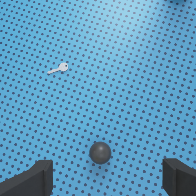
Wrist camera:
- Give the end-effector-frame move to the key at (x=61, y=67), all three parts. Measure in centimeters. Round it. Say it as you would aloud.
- Eight centimetres to the left, ten centimetres up, thirty centimetres forward
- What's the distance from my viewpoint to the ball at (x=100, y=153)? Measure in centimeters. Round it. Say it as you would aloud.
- Thirty-five centimetres
